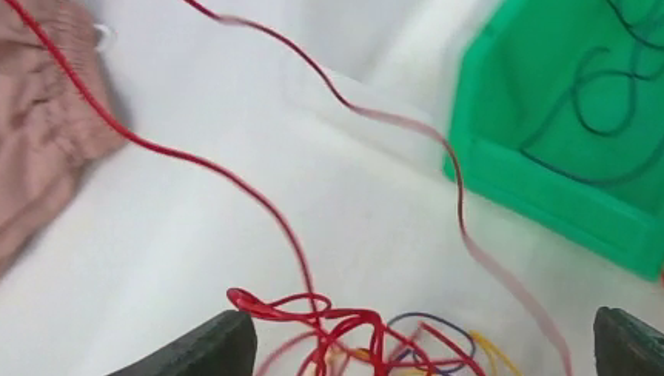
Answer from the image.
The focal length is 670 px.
Which one is less deep in the scene, the spot at (496,350) or the spot at (242,28)? -> the spot at (496,350)
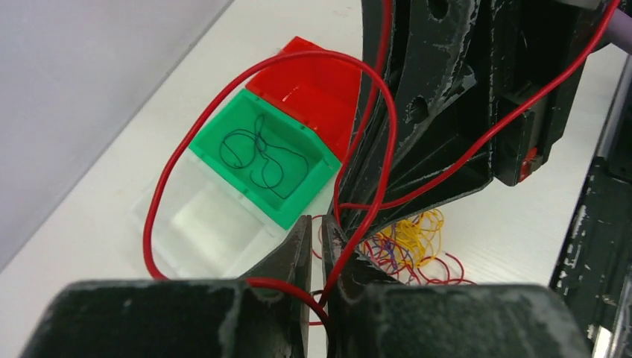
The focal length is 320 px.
Which one is less deep in the scene, the spot at (543,115) or the spot at (41,55)? -> the spot at (543,115)
